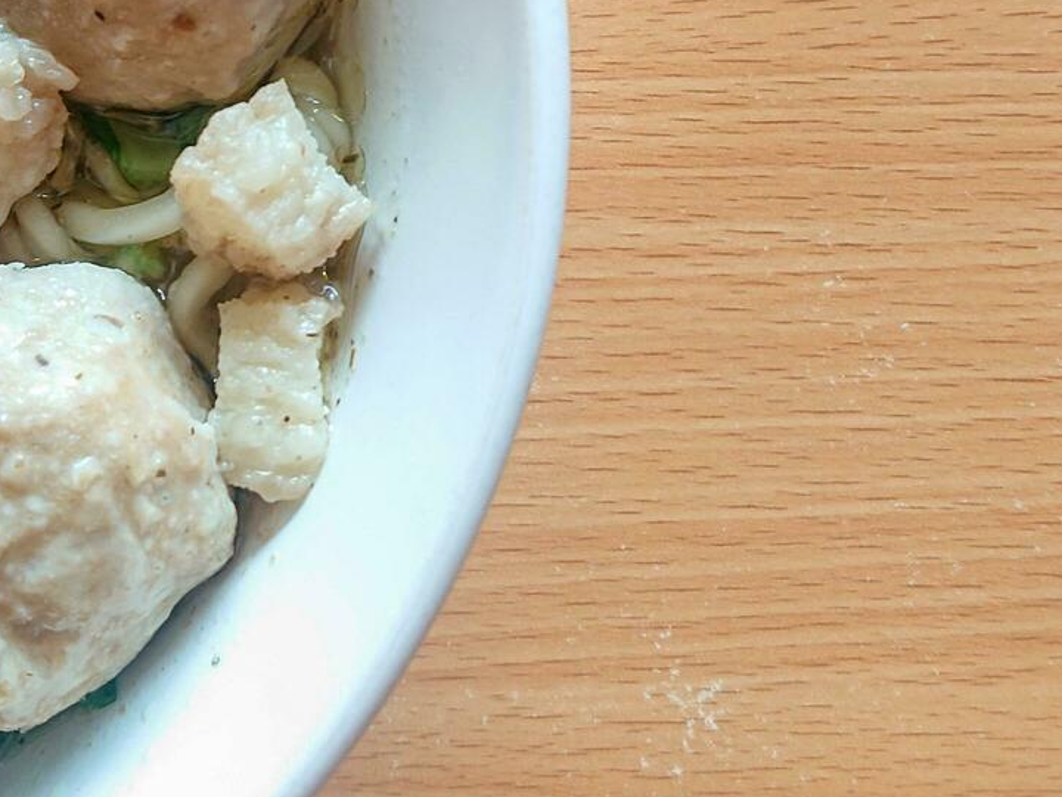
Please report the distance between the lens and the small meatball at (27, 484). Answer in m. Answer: about 0.173 meters
